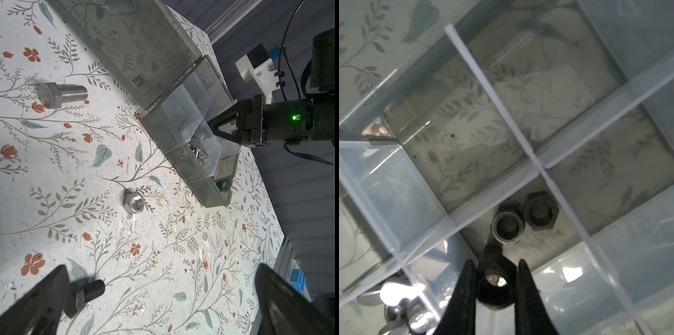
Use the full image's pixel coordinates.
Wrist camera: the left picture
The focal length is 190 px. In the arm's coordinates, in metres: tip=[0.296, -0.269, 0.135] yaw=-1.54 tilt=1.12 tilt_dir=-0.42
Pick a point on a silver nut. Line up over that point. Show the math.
Silver nut: pixel (134, 201)
Going straight down, the gripper lands at: (71, 275)
Offset right in the picture ≈ 0.057 m
Offset up in the picture ≈ 0.075 m
Picture right, in the arm's axes = (cos(yaw), sin(yaw)) = (cos(-1.54), sin(-1.54)) = (0.031, -1.000)
Picture up, in the arm's axes = (-sin(yaw), cos(yaw)) = (1.000, 0.031)
Move = offset right × picture right + offset up × picture up = 0.057 × (0.031, -1.000) + 0.075 × (1.000, 0.031) = (0.077, -0.055) m
New position = tip + move = (0.296, -0.269) + (0.077, -0.055) = (0.373, -0.324) m
Length of the move = √(0.077² + (-0.055)²) = 0.095 m
Already lined up (within 0.02 m)? 0.095 ≥ 0.02, so no
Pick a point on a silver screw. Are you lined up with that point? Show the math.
Silver screw: pixel (62, 94)
Going straight down, the gripper lands at: (71, 275)
Offset right in the picture ≈ -0.052 m
Offset up in the picture ≈ 0.159 m
Picture right, in the arm's axes = (cos(yaw), sin(yaw)) = (cos(-1.54), sin(-1.54)) = (0.031, -1.000)
Picture up, in the arm's axes = (-sin(yaw), cos(yaw)) = (1.000, 0.031)
Move = offset right × picture right + offset up × picture up = -0.052 × (0.031, -1.000) + 0.159 × (1.000, 0.031) = (0.157, 0.057) m
New position = tip + move = (0.296, -0.269) + (0.157, 0.057) = (0.453, -0.212) m
Length of the move = √(0.157² + 0.057²) = 0.167 m
Lined up (within 0.02 m)? 0.167 ≥ 0.02, so no
